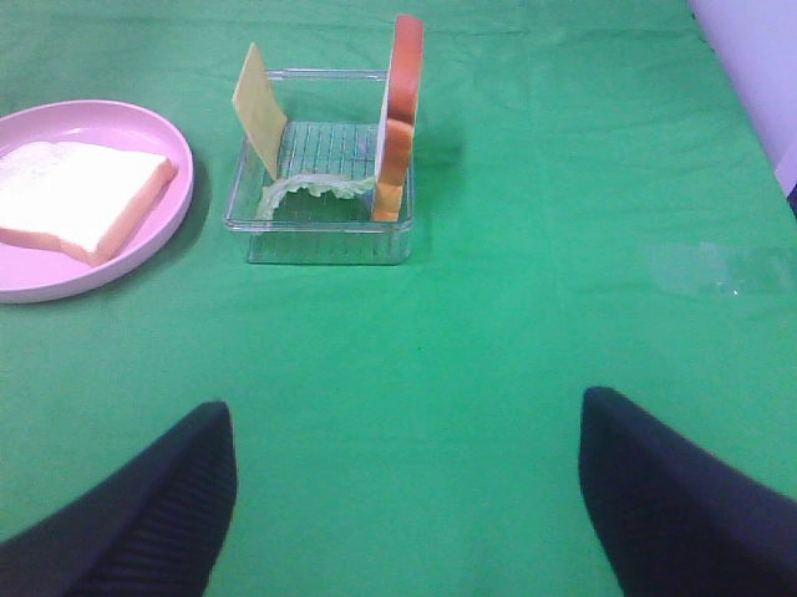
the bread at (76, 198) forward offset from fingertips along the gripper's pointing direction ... 35.8 centimeters
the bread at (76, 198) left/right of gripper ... Left
